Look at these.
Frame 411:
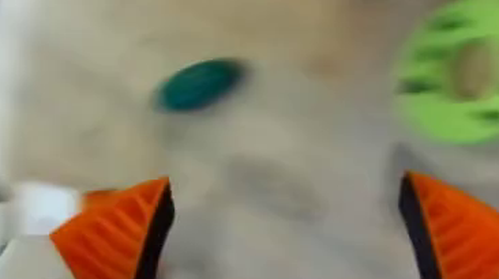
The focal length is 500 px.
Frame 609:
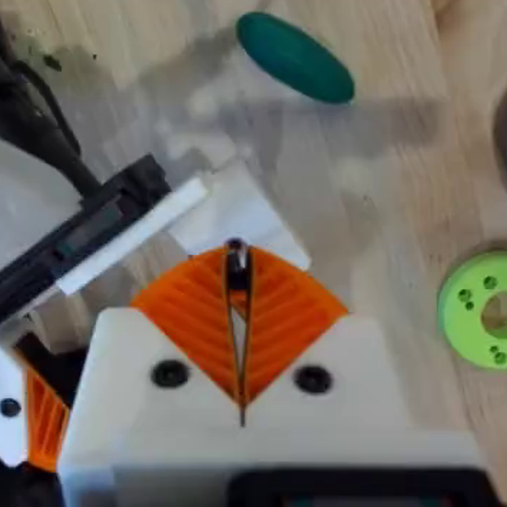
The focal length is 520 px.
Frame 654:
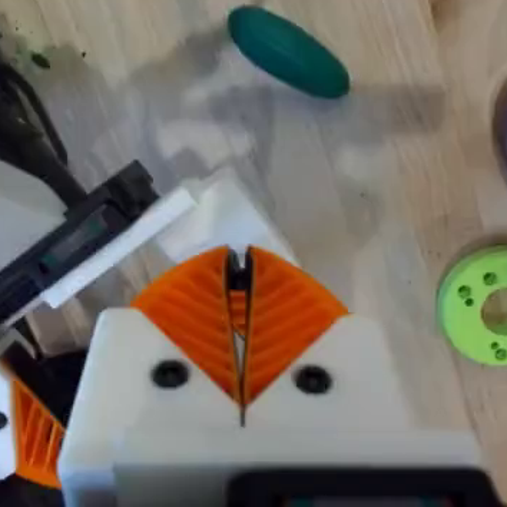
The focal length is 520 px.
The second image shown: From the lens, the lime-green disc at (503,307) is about 16in away.
